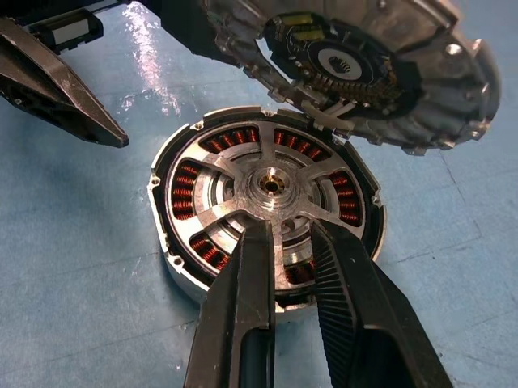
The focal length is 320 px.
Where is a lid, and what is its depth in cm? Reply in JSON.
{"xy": [382, 70], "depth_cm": 9.4}
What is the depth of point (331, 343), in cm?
7.4
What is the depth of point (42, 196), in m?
0.15
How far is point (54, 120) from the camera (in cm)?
11.2
